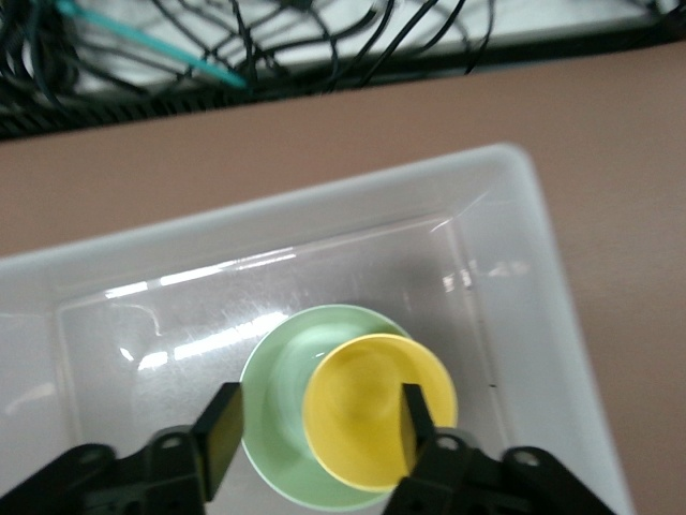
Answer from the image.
<question>Point to the cup.</question>
<answer>[366, 396]</answer>
<question>Find a bowl and give the pixel.</question>
<answer>[276, 371]</answer>
